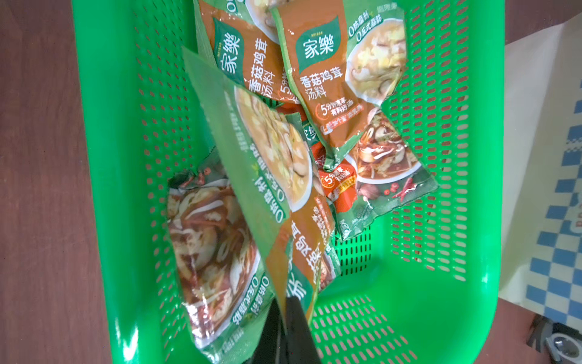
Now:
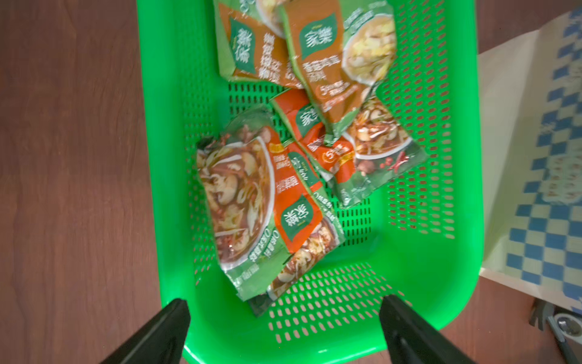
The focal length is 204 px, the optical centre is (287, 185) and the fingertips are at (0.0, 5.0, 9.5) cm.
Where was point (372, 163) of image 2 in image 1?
[375, 188]
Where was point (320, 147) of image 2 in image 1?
[318, 170]
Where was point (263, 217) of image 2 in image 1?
[250, 264]
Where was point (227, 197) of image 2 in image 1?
[204, 258]
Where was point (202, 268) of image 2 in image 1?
[170, 335]
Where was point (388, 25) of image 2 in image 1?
[397, 32]
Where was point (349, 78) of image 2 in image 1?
[353, 94]
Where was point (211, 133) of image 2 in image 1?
[190, 161]
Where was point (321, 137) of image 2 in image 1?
[319, 158]
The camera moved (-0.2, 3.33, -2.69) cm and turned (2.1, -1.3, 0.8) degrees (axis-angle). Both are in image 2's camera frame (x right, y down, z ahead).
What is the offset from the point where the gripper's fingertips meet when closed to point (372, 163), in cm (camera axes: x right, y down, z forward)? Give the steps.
In image 1: (375, 188)
Lens distortion: small
Without the rotation = (375, 188) rotated by (-2.1, 1.3, -0.8) degrees = (381, 194)
Parallax in y = 194 - 163 = 31 px
Pixels from centre = 194 - 185 = 9 px
Depth = (focal length × move down - pixels from centre × move ahead) / parallax = (204 × 3.33 - 9 × (-2.69)) / 31 = (679.32 - (-24.21)) / 31 = 703.53 / 31 = 22.7 cm
Right of the camera ≈ 9.5 cm
Down from the camera ≈ -2.3 cm
From the fingertips = (right, down, depth) - fingertips = (9.5, -2.3, 22.7) - (0.0, 5.0, 9.5) = (9.5, -7.3, 13.2) cm
Is that point where the fingertips would close? no
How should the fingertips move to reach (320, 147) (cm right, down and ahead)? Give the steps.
In image 1: (318, 170)
Lens distortion: small
Without the rotation = (318, 170) rotated by (-2.1, 1.3, -0.8) degrees = (323, 177)
Parallax in y = 177 - 147 = 30 px
Pixels from centre = 177 - 185 = -8 px
Depth = (focal length × move down - pixels from centre × move ahead) / parallax = (204 × 3.33 - (-8) × (-2.69)) / 30 = (679.32 - 21.52) / 30 = 657.8 / 30 = 21.9 cm
Right of the camera ≈ 3.5 cm
Down from the camera ≈ -3.9 cm
From the fingertips = (right, down, depth) - fingertips = (3.5, -3.9, 21.9) - (0.0, 5.0, 9.5) = (3.5, -8.9, 12.4) cm
Is that point where the fingertips would close? no
